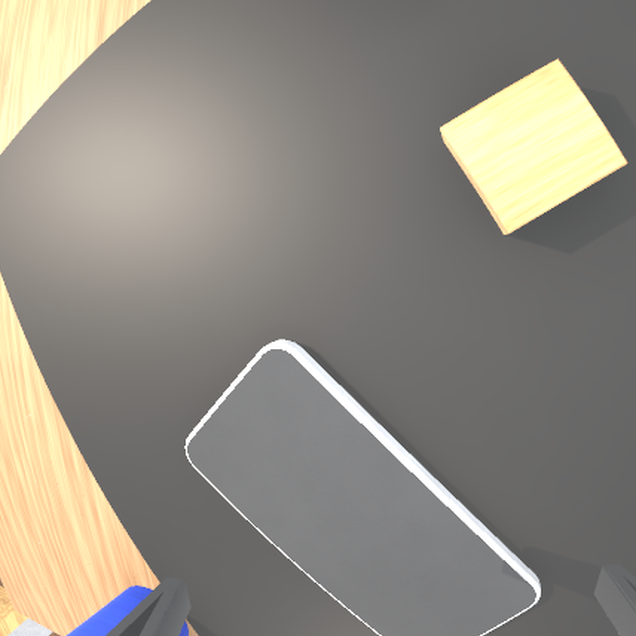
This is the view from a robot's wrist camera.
> Does the phone appear on the left or right relative to the tool tip?
left
> Which is closer, the block or the spot at pixel (306, 461), to the gripper fingertips?
spot at pixel (306, 461)
> Which way and how far, horizontally and vertically, to line the fingers up with the spot at pixel (323, 372)? [meters] No need to be exact.
left: 0.02 / up: 0.04
> From the fingertips, how far forward (along the gripper axis) is the phone? [meters] No need to be exact. Just the number.
0.08
